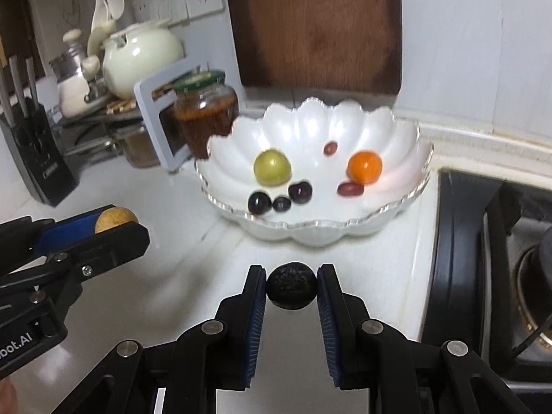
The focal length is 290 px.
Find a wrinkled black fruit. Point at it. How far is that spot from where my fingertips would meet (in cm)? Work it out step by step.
Where the fingertips would meet: pixel (293, 274), depth ≈ 12.9 cm
Wrinkled black fruit: pixel (290, 283), depth ≈ 11.4 cm
Forward = object depth - fingertip depth = 11.4 - 12.9 = -1.5 cm
Right of the fingertips ≈ -0.1 cm
Down from the fingertips ≈ 0.0 cm
Total distance = sqrt(forward^2 + right^2 + down^2) = sqrt((-1.5)^2 + (-0.1)^2 + 0.0^2) = 1.5 cm
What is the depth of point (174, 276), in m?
0.285
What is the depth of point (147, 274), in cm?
29.0
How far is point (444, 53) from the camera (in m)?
0.322
